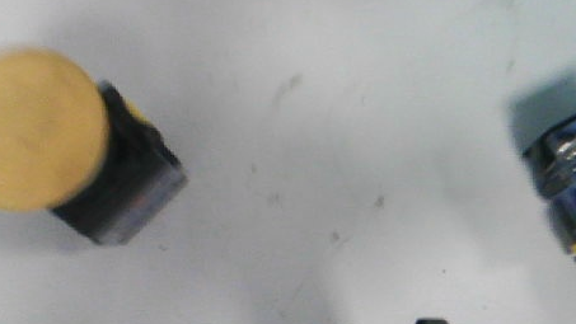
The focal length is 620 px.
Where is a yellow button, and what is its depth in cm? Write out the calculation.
Position in the image: (26, 136)
Opposite edges: (26, 50), (26, 210)
Size in pixels = 210 - 50 = 160 px
Physical size ≈ 3.6 cm
Distance = focal length × physical size / size in pixels = 620 × 3.6 / 160 = 13.9 cm
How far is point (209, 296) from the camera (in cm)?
20.8
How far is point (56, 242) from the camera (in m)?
0.210
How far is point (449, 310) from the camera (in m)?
0.207
